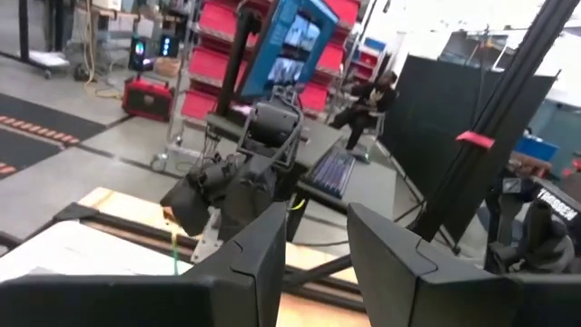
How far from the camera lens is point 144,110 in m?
3.296

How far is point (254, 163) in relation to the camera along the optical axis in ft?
1.269

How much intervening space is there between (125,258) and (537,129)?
4.526 meters

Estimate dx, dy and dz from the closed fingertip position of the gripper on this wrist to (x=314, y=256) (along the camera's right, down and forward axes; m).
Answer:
(0.049, 0.225, 0.690)

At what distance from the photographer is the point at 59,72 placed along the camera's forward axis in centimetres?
358.3

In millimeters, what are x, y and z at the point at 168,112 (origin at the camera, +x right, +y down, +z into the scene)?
(-1416, -619, 3336)

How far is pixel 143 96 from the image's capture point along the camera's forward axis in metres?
3.244

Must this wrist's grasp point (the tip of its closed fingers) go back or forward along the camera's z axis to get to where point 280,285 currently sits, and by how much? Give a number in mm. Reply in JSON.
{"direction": "back", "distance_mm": 22}

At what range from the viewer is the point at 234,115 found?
111.3 cm

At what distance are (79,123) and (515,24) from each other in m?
5.242

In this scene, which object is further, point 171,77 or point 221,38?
point 171,77

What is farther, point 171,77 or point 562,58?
point 171,77

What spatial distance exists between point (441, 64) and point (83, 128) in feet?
14.589

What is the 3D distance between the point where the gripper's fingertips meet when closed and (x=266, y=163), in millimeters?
285

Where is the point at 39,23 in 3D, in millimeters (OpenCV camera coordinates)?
(-3127, -1770, 3597)

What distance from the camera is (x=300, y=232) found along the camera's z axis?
7.572 ft

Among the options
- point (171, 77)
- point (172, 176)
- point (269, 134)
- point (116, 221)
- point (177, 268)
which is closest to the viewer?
point (269, 134)

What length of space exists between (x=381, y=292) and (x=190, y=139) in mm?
2888

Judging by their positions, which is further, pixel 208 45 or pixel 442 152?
pixel 442 152

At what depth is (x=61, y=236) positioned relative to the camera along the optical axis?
1.860ft

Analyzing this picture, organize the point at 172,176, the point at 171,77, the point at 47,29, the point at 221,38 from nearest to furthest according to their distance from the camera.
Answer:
the point at 221,38
the point at 172,176
the point at 47,29
the point at 171,77

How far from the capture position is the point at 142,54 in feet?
15.388

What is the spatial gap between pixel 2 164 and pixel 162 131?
1.375 m

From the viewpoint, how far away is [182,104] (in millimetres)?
2544

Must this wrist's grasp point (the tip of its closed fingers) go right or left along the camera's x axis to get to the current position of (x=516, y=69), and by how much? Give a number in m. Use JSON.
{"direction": "right", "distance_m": 0.368}

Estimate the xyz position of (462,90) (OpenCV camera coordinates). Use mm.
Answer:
(2085, -936, 3585)

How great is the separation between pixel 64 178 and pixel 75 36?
10.318 ft
